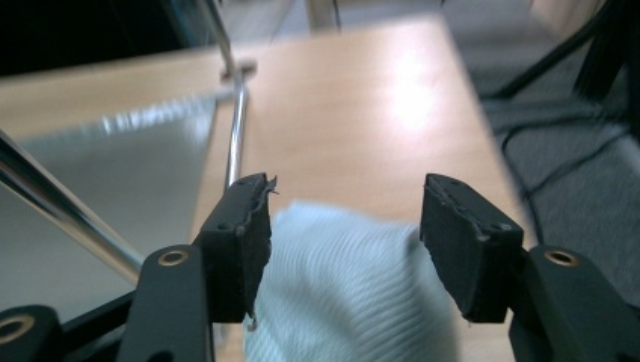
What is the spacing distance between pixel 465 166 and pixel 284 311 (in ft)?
0.509

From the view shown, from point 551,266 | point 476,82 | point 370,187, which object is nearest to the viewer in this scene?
point 551,266

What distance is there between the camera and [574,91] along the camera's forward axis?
1.256 metres

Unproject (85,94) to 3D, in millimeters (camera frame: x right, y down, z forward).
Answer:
(-332, -123, 462)

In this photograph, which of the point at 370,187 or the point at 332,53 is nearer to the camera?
the point at 370,187

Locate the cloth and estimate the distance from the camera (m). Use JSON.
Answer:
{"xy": [355, 288], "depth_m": 0.150}

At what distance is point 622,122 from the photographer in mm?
1111

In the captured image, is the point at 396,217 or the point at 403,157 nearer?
the point at 396,217

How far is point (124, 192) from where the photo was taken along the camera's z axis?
28.2cm

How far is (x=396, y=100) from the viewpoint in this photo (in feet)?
0.991

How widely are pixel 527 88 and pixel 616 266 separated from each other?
810 millimetres

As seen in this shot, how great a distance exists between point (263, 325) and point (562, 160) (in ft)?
3.975

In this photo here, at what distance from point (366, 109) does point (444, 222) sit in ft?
0.745

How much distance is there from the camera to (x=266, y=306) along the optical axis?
0.173 metres

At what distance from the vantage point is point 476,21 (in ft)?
6.101

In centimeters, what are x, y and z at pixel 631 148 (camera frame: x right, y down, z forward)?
(99.1, -10.2, 103.5)

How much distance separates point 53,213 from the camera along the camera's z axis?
0.430ft

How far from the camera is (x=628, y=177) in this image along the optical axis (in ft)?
3.162
